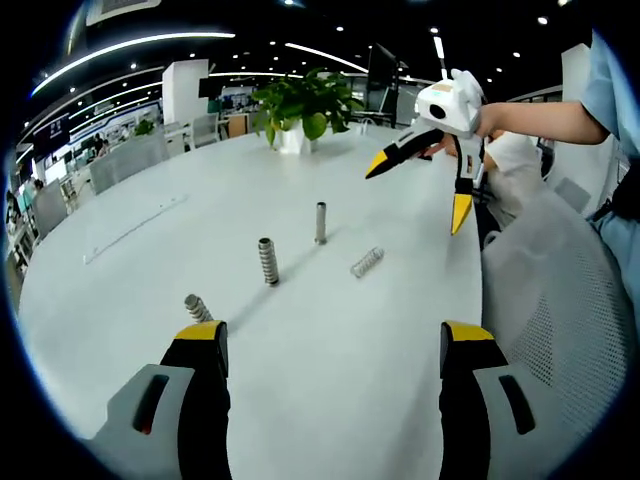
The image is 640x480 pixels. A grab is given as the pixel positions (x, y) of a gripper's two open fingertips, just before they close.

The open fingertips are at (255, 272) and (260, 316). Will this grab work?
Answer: No

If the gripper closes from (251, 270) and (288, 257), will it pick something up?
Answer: Yes

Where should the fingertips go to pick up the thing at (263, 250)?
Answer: [[247, 261], [292, 267]]

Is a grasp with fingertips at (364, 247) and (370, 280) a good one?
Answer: No

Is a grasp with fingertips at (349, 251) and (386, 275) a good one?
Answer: Yes

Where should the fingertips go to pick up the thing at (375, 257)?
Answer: [[357, 255], [379, 269]]

